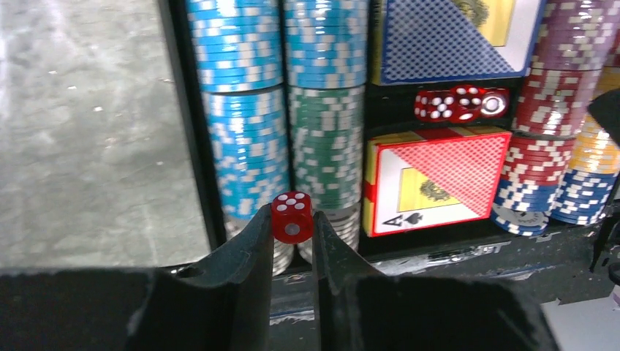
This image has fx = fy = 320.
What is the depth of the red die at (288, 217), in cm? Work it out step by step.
True size ≈ 1.6 cm
Endpoints: (272, 218), (311, 216)
Size in pixels = √((311 - 272)² + (218 - 216)²) = 39 px
Depth = focal length × true size / size in pixels = 320 × 1.6 / 39 = 13.1 cm
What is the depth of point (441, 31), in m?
0.162
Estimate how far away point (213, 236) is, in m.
0.185
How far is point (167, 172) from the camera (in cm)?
20.1
